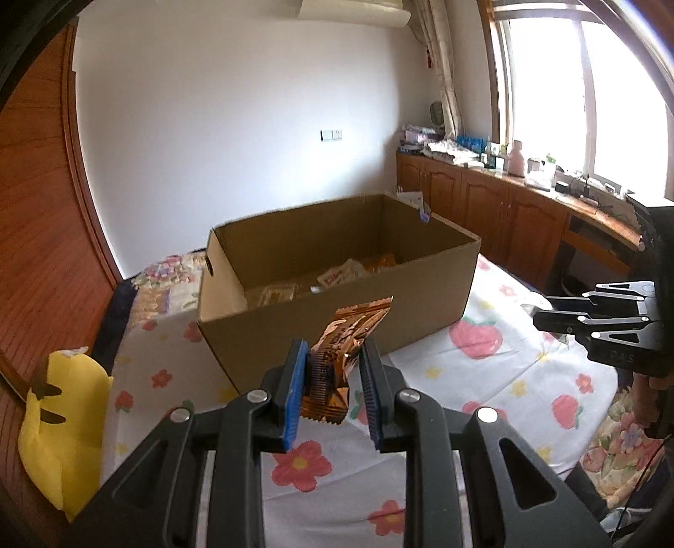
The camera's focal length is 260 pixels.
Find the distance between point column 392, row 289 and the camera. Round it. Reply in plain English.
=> Looking through the camera, point column 392, row 289 is about 9 inches away.
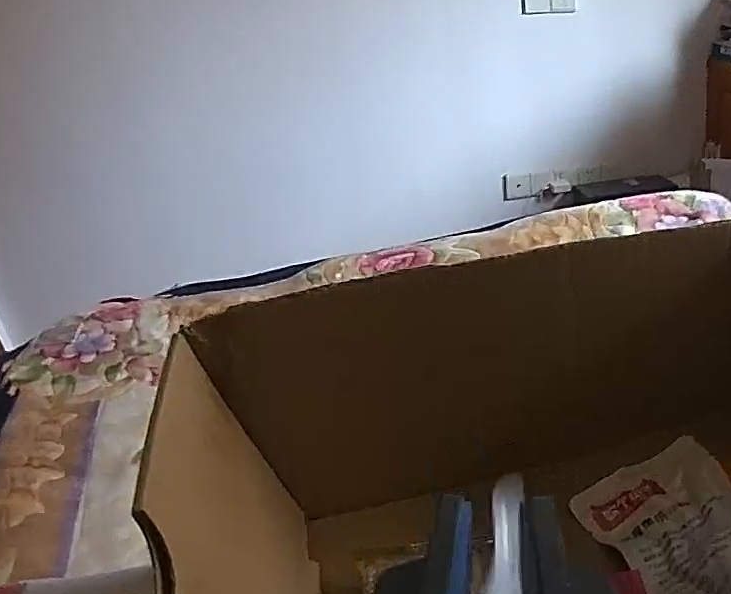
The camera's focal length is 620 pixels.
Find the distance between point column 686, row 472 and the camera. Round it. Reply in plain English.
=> Looking through the camera, point column 686, row 472 is about 10 inches away.
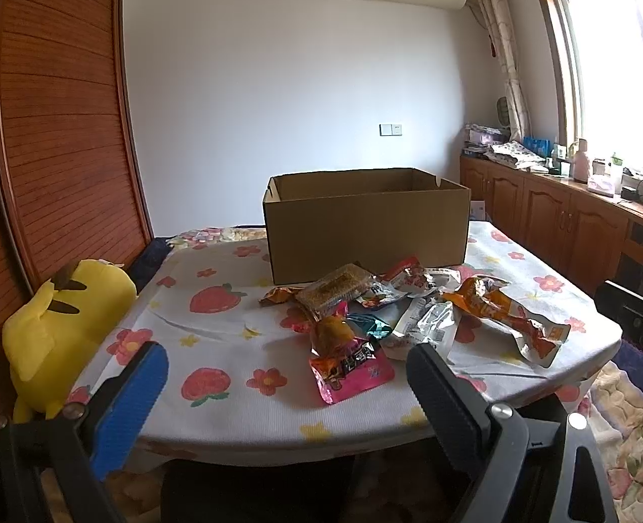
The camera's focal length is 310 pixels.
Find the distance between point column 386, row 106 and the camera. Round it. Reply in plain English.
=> Looking through the camera, point column 386, row 106 is about 77 inches away.
